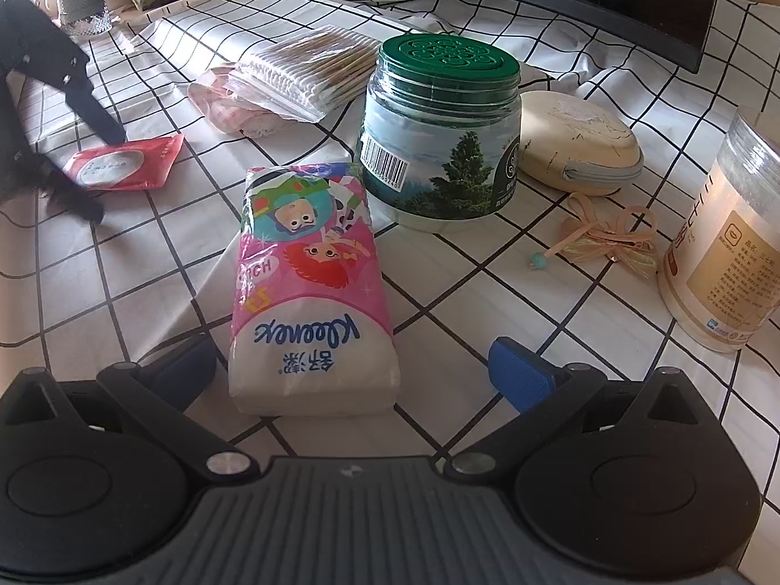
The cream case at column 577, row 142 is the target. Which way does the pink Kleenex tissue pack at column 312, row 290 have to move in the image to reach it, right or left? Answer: Right.
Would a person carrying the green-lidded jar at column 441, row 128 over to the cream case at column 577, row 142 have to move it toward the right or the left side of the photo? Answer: Right.
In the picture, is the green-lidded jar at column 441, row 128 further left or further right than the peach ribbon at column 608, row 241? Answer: Left.
